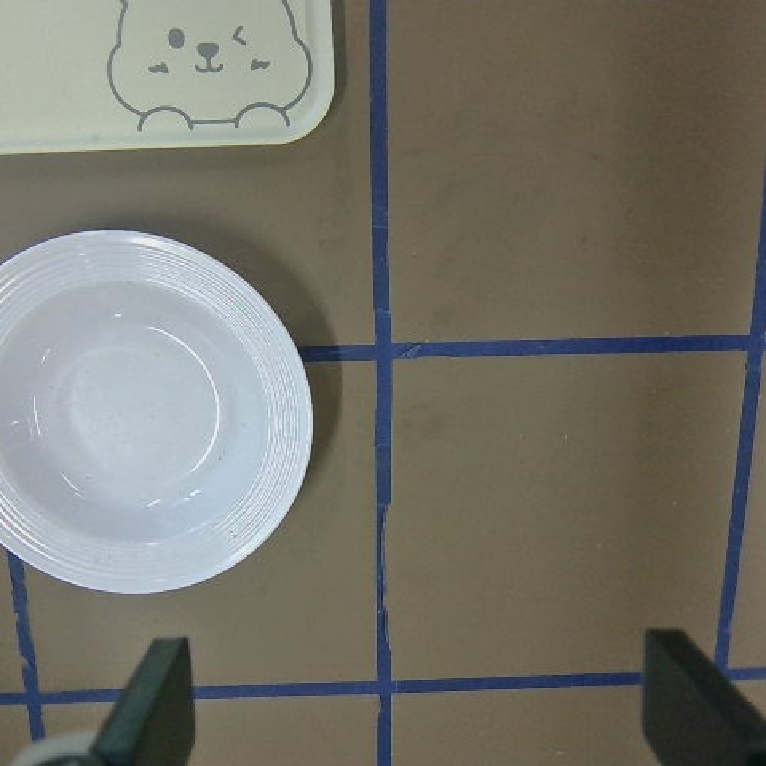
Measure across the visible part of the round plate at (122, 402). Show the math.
Real size ≈ 22.2 cm
Edge pixels: (123, 232), (123, 591)
Apparent size = 591 − 232 = 359 px
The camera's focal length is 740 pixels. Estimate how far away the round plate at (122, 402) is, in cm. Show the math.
Depth = focal length × real size / apparent size = 740 × 22.2 / 359 = 45.8 cm
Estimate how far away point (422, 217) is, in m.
0.448
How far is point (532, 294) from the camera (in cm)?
46.0
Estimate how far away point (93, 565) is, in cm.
46.5
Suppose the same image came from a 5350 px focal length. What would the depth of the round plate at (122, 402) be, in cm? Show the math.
Depth = focal length × real size / apparent size = 5350 × 22.2 / 359 = 330.8 cm
